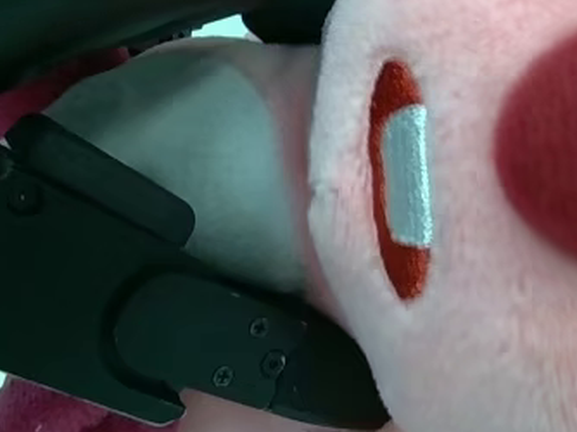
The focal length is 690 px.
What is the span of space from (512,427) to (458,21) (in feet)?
0.13

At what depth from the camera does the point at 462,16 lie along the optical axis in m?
0.07

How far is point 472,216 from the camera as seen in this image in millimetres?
66

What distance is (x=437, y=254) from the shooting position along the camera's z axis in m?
0.07

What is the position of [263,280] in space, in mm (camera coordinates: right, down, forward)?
(-3, 9, 95)

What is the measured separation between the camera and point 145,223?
85 millimetres

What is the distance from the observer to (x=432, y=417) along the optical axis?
72mm

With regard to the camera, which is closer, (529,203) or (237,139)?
(529,203)

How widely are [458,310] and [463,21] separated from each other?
0.095ft

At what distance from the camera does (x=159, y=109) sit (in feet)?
0.30

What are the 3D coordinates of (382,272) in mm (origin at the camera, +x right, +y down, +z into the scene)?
(10, 6, 73)

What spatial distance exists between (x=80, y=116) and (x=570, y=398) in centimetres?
6.7

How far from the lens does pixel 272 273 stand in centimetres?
9.5

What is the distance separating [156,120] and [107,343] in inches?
1.13

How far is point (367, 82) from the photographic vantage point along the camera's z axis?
0.241ft

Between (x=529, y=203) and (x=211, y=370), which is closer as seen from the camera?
(x=529, y=203)

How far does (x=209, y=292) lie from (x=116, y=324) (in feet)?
0.04

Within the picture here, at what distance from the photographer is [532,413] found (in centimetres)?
6.4

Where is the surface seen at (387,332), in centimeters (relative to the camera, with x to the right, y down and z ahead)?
(1.1, 1.2, 7.3)

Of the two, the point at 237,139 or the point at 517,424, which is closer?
the point at 517,424
